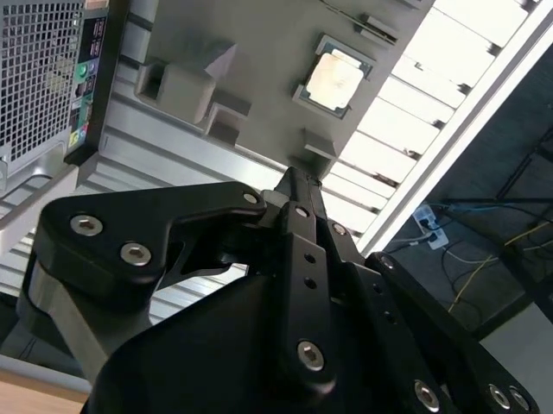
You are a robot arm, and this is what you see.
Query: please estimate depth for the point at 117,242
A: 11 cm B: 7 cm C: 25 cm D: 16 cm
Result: B: 7 cm
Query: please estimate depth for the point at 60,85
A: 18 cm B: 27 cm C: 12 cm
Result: B: 27 cm
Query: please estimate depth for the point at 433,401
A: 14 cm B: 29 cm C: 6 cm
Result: C: 6 cm
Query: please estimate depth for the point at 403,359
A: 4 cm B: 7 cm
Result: B: 7 cm
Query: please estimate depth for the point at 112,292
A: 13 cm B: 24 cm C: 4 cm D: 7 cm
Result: D: 7 cm
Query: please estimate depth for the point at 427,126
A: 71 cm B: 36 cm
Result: B: 36 cm
